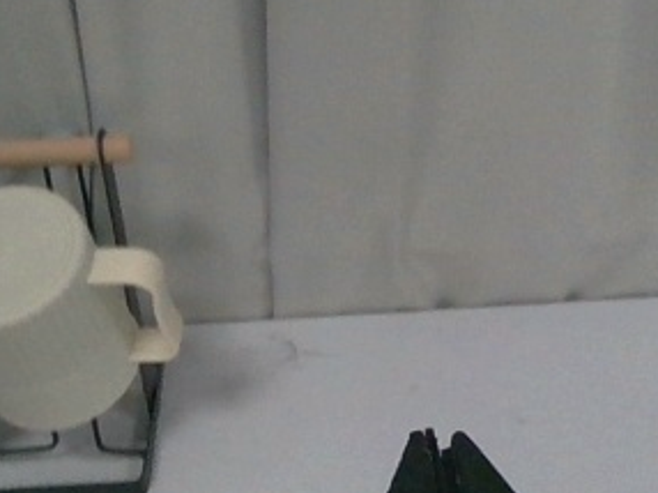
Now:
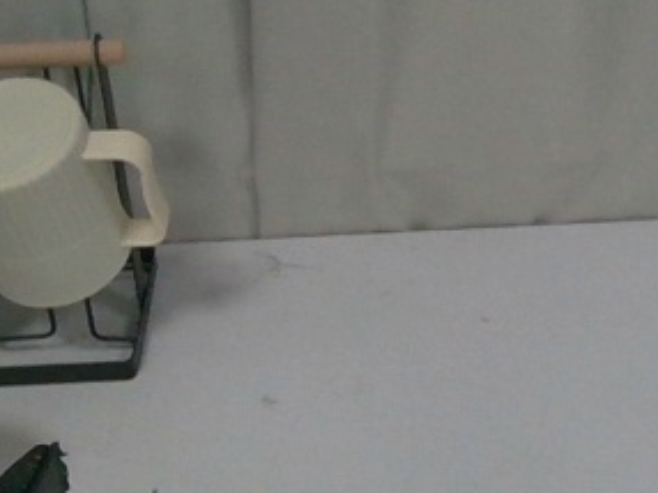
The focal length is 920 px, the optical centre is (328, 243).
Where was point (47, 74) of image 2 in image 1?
[47, 176]
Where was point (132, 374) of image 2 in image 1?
[142, 492]
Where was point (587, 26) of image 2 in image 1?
[634, 102]
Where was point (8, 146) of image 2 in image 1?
[4, 271]
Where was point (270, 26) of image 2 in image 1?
[289, 107]
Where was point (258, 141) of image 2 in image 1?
[275, 223]
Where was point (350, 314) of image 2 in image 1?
[377, 413]
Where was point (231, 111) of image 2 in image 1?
[245, 193]
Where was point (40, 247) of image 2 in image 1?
[41, 376]
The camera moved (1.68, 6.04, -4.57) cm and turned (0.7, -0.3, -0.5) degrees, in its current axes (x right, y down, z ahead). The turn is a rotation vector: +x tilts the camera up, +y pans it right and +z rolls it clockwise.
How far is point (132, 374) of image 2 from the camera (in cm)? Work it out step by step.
Match in image 1: (142, 492)
Lens distortion: small
Corrected for the turn = (142, 492) rotated by (-0.7, 0.3, 0.5) degrees = (144, 502)
Shift in y = 502 - 374 = 128 px
Pixels from centre = 502 - 243 = 259 px
Depth = (focal length × move down - pixels from centre × move ahead) / shift = (920 × 6.04 - 259 × (-4.57)) / 128 = (5556.8 - (-1183.63)) / 128 = 6740.43 / 128 = 52.7 cm
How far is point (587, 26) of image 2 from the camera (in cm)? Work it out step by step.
Match in image 1: (634, 102)
Lens distortion: small
Corrected for the turn = (634, 102) rotated by (-0.7, 0.3, 0.5) degrees = (640, 116)
Shift in y = 116 - 26 = 90 px
Pixels from centre = 116 - 243 = -127 px
Depth = (focal length × move down - pixels from centre × move ahead) / shift = (920 × 6.04 - (-127) × (-4.57)) / 90 = (5556.8 - 580.39) / 90 = 4976.41 / 90 = 55.3 cm
